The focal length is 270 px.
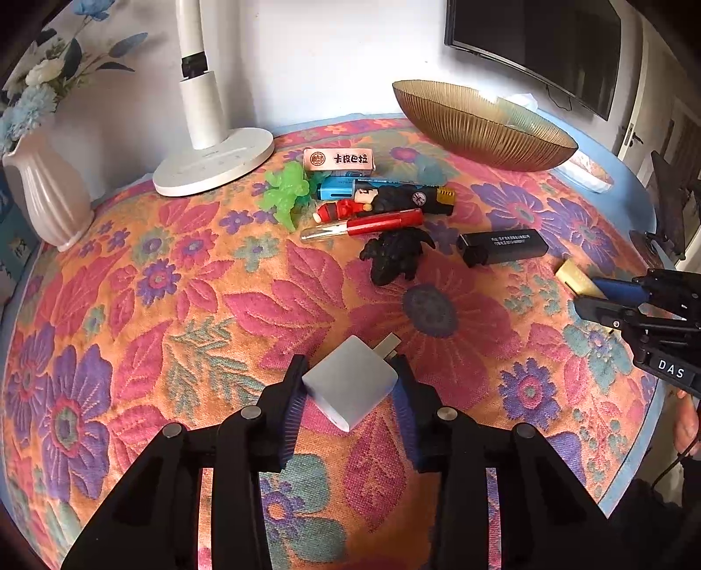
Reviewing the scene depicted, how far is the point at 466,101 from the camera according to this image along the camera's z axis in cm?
34.3

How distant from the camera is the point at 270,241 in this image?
0.181 m

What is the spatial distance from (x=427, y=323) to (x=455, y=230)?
0.301 ft

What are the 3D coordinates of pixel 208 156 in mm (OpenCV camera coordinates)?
(-163, -160, 255)

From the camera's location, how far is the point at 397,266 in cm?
14.8

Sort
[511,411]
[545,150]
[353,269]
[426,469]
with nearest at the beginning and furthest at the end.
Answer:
[426,469], [511,411], [353,269], [545,150]

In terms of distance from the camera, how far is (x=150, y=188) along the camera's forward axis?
24.4 centimetres

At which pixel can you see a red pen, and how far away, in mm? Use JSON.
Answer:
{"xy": [377, 222], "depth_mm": 154}

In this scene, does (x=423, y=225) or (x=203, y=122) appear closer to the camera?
(x=423, y=225)

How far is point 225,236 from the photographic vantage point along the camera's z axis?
18.7 centimetres

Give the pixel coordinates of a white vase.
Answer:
(48, 193)

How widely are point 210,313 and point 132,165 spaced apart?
14.30 inches

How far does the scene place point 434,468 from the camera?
0.065m

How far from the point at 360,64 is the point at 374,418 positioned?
488mm

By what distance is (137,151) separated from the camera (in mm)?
278

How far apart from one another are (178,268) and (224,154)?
0.166m

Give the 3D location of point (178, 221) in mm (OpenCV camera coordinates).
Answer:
(-153, -65, 202)

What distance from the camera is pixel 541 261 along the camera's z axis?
0.572ft

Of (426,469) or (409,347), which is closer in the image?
(426,469)

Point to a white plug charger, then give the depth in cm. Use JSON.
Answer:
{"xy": [351, 386], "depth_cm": 9.8}
